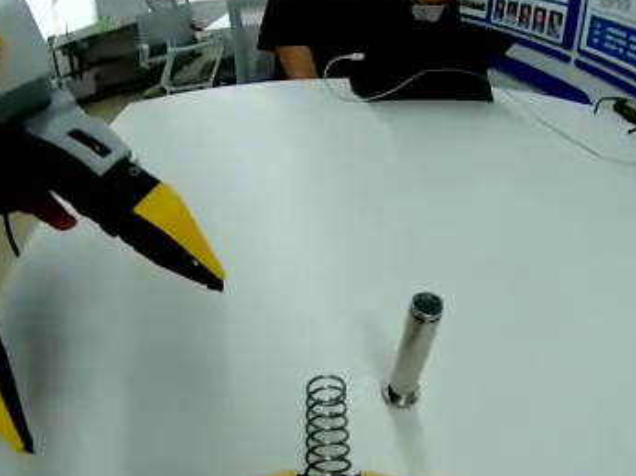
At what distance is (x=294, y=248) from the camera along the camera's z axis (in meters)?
0.238

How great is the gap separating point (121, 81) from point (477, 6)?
370.8cm

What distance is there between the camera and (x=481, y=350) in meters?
0.173

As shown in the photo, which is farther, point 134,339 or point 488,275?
point 488,275

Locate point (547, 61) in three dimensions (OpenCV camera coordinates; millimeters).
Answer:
(1682, -1405, 2326)

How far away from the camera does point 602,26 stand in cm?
168.9

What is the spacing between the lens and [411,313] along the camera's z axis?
12.2 centimetres

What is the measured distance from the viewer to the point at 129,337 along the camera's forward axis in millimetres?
180

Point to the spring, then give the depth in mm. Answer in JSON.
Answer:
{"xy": [327, 436], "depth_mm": 140}

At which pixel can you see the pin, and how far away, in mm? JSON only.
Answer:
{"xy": [415, 346], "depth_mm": 128}

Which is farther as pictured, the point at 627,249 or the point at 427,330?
the point at 627,249

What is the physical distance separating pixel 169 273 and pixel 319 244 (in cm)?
9.4

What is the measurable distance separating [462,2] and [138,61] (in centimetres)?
339.5

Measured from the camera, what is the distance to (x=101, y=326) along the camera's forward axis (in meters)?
0.186

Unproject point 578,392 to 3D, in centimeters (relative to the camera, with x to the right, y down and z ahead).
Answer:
(13.0, 7.3, 14.9)

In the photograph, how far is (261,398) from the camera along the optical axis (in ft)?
0.508

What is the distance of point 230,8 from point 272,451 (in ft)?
3.868

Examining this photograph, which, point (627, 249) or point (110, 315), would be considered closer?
point (110, 315)

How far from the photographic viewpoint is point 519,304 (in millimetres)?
198
